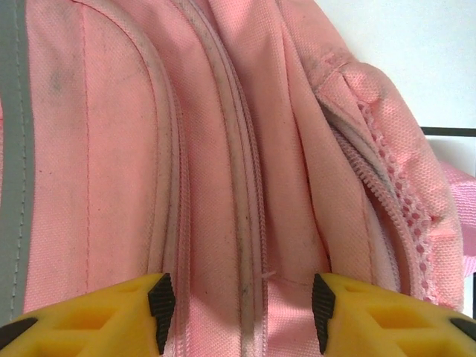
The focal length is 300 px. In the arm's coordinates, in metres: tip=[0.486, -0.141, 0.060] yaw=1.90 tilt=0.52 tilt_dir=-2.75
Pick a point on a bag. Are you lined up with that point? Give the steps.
Bag: pixel (219, 148)
Where the gripper would land: (241, 285)
Gap right in the image ≈ -0.008 m
Gap up in the image ≈ 0.046 m
Image right, in the arm's axes = (cos(yaw), sin(yaw)) = (cos(1.90), sin(1.90)) = (-0.323, 0.946)
Image up, in the arm's axes = (-sin(yaw), cos(yaw)) = (-0.946, -0.323)
Move = gap right × image right + gap up × image up = -0.008 × (-0.323, 0.946) + 0.046 × (-0.946, -0.323) = (-0.041, -0.022) m
New position = tip + move = (0.486, -0.141) + (-0.041, -0.022) = (0.445, -0.163) m
Distance to move = √((-0.041)² + (-0.022)²) = 0.047 m
Lined up (within 0.02 m)? 0.047 ≥ 0.02, so no
